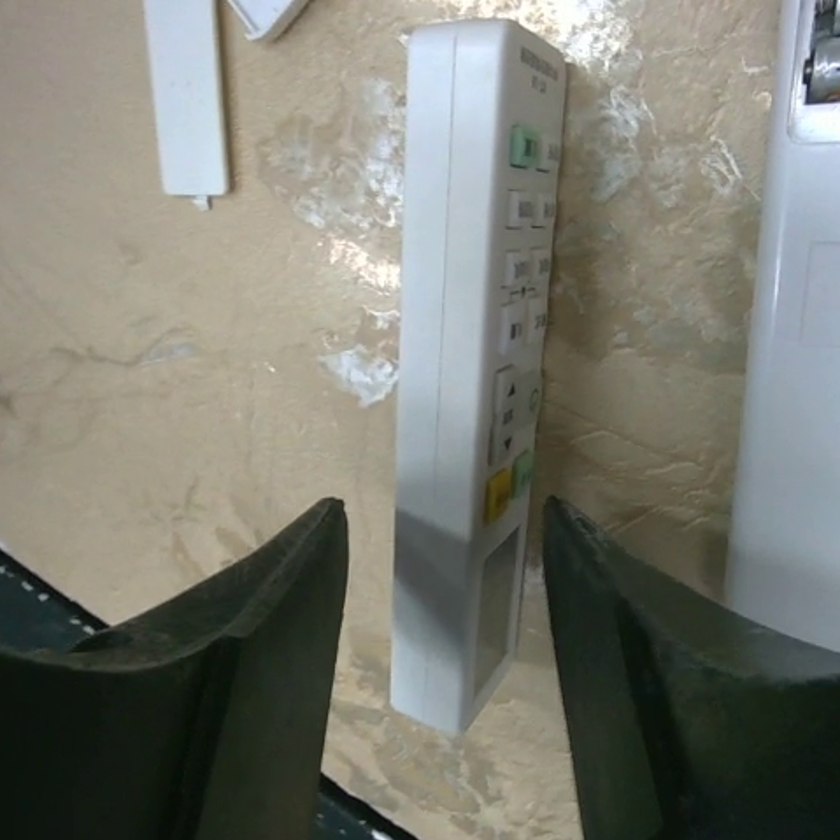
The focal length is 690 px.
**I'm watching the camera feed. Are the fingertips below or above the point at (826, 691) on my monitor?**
The fingertips appear above the point at (826, 691) in the image.

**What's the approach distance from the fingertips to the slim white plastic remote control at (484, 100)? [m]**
About 0.036 m along the axis.

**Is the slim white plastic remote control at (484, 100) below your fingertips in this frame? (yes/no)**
No.

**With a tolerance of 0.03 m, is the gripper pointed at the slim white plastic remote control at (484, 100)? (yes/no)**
No

